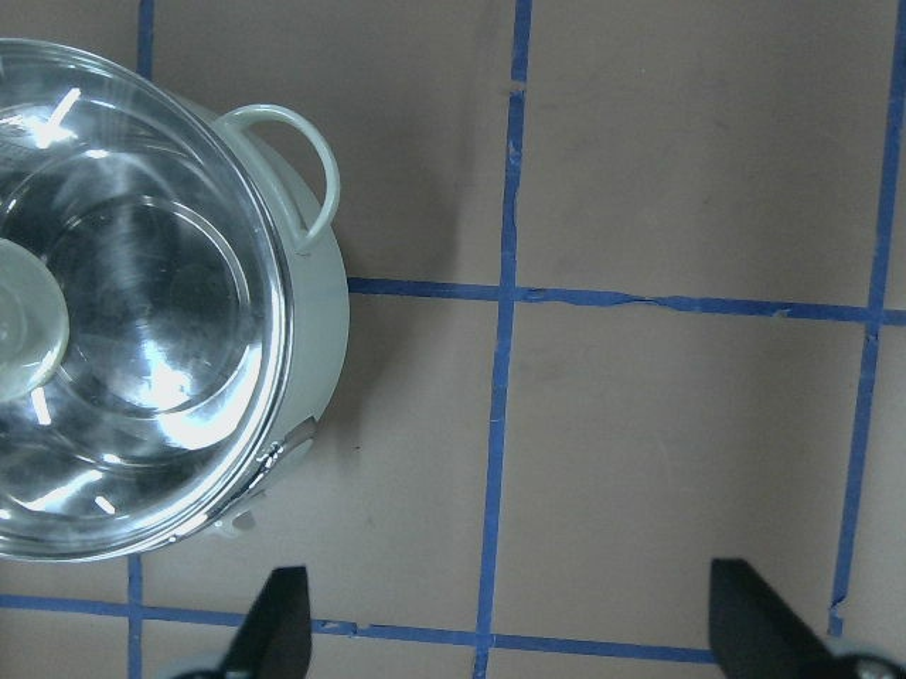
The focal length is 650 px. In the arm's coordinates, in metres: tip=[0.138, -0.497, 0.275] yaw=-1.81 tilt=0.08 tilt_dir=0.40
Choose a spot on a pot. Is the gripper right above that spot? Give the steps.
Pot: at (174, 297)
Spot straight below the gripper: (496, 415)
Offset right in the picture ≈ -0.194 m
Offset up in the picture ≈ 0.081 m
Picture right, in the arm's axes = (cos(yaw), sin(yaw)) = (cos(-1.81), sin(-1.81)) = (-0.237, -0.972)
Picture up, in the arm's axes = (-sin(yaw), cos(yaw)) = (0.972, -0.237)
Move = offset right * picture right + offset up * picture up = -0.194 * (-0.237, -0.972) + 0.081 * (0.972, -0.237) = (0.125, 0.169) m
Target = tip + move = (0.138, -0.497) + (0.125, 0.169) = (0.263, -0.328) m
Length of the move = sqrt(0.125^2 + 0.169^2) = 0.210 m
Lined up (within 0.02 m)? 0.210 >= 0.02, so no
